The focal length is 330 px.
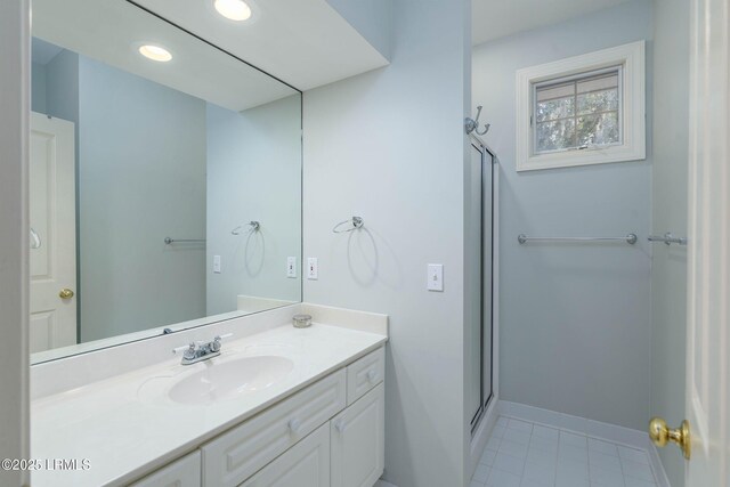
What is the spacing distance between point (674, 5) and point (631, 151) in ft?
2.51

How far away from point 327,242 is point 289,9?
1.08 m

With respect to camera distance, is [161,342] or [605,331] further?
[605,331]

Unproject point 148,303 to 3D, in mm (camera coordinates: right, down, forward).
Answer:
(-883, 247, 1329)

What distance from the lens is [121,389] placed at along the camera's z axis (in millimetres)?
1064

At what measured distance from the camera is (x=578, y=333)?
87.6 inches

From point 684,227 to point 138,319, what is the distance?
2281 millimetres

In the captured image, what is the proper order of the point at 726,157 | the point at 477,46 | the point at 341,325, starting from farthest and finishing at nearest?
the point at 477,46
the point at 341,325
the point at 726,157

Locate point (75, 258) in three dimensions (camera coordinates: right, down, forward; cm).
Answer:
(-102, 5, 115)

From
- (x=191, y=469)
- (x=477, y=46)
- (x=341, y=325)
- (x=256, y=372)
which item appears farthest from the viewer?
(x=477, y=46)

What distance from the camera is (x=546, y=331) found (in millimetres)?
2316

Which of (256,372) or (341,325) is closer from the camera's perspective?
(256,372)

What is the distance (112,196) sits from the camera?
1239 mm

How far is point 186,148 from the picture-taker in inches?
58.9

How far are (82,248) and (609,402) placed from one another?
9.74 feet

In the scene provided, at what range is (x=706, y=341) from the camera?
19.6 inches

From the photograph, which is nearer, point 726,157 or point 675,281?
point 726,157

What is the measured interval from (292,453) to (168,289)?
2.79 feet

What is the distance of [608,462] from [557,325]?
81 centimetres

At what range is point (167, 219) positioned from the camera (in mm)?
1419

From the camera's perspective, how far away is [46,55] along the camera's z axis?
1.08 meters

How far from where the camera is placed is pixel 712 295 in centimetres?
47

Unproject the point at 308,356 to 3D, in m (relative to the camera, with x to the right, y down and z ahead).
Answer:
(-0.24, 0.47, 1.36)
